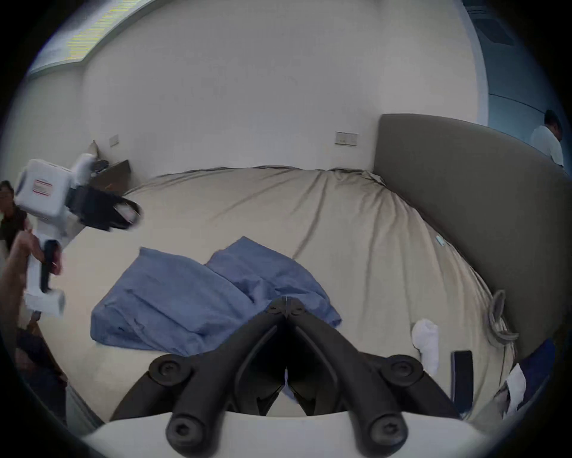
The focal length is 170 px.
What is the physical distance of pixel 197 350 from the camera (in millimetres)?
233

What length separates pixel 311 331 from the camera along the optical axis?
7.2cm

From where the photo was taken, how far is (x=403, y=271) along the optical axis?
395 millimetres

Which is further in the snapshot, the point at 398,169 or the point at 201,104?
the point at 201,104

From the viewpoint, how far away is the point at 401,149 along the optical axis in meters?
0.782

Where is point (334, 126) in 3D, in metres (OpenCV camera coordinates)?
(0.356, -0.751, 1.057)

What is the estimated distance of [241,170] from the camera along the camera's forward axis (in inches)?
46.51

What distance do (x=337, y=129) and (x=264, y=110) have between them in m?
0.543

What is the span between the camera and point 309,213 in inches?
25.72

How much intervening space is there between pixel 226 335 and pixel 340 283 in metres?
0.277

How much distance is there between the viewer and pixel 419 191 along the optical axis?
26.64 inches

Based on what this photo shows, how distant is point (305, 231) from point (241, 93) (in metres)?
1.094

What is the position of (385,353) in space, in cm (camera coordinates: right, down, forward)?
(19.1, 23.7, 22.8)

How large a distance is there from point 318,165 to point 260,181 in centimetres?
52.4

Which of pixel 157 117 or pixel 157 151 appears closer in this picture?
pixel 157 117

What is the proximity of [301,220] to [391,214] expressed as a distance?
1.377 feet

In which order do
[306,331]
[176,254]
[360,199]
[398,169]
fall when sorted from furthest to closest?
[398,169]
[360,199]
[176,254]
[306,331]

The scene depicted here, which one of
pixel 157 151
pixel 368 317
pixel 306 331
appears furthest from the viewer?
pixel 157 151

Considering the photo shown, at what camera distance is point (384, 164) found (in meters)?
1.016

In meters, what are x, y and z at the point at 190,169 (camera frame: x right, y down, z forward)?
(-0.805, -0.510, 1.236)

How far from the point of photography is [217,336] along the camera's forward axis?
0.870 ft

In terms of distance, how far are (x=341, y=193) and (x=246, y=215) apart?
0.496 meters
